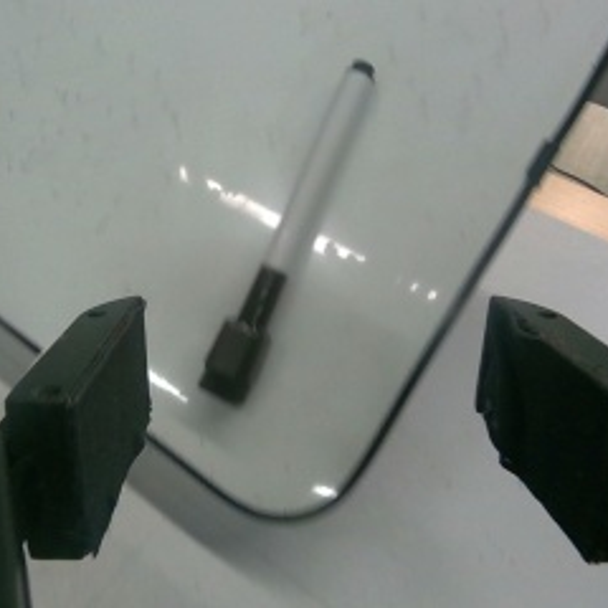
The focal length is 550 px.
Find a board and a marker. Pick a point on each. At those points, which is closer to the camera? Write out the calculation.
Board: at (44, 125), depth ≈ 22.7 cm
Marker: at (295, 234), depth ≈ 18.6 cm
Depths: 18.6 < 22.7
Closer to the camera: marker
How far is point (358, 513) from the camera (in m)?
0.212
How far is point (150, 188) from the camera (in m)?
0.207
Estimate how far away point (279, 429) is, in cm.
17.8
